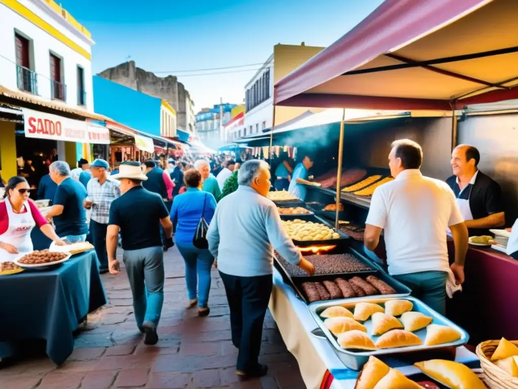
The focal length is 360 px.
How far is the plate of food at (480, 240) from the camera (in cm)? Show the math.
Edge pixels: (468, 242), (496, 242)
Actual size ≈ 25.4 cm
Apparent size = 496 - 468 = 28 px
Depth = focal length × actual size / apparent size = 360 × 25.4 / 28 = 326.6 cm
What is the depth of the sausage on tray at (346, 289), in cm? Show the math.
Edge pixels: (339, 277), (350, 297)
Actual size ≈ 17.0 cm
Apparent size = √((350 - 339)² + (297 - 277)²) = 23 px
Depth = focal length × actual size / apparent size = 360 × 17.0 / 23 = 266.1 cm
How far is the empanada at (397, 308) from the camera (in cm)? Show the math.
Edge pixels: (384, 307), (412, 307)
Actual size ≈ 17.9 cm
Apparent size = 412 - 384 = 28 px
Depth = focal length × actual size / apparent size = 360 × 17.9 / 28 = 230.1 cm
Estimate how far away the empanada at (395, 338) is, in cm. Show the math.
Edge pixels: (374, 344), (421, 339)
Actual size ≈ 23.8 cm
Apparent size = √((421 - 374)² + (344 - 339)²) = 47 px
Depth = focal length × actual size / apparent size = 360 × 23.8 / 47 = 182.3 cm
